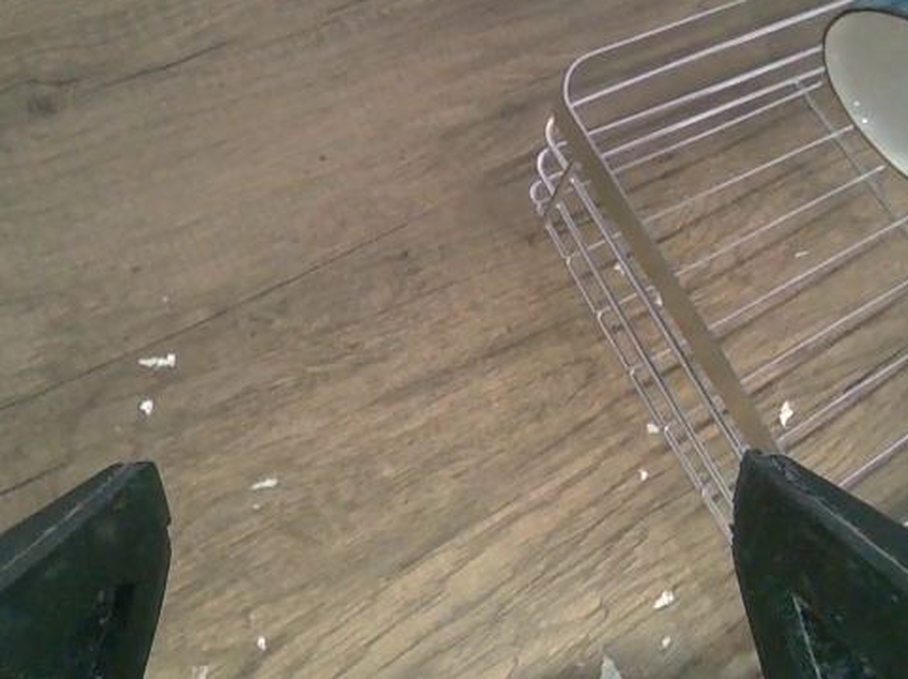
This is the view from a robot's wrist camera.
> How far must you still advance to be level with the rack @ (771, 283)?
Approx. 11.2 inches.
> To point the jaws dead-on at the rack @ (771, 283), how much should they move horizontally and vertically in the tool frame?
Move 7.0 inches right and 4.9 inches down.
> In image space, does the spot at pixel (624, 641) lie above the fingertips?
No.
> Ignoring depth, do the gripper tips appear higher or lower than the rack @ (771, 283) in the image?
In the image, the gripper tips appear lower than the rack @ (771, 283).
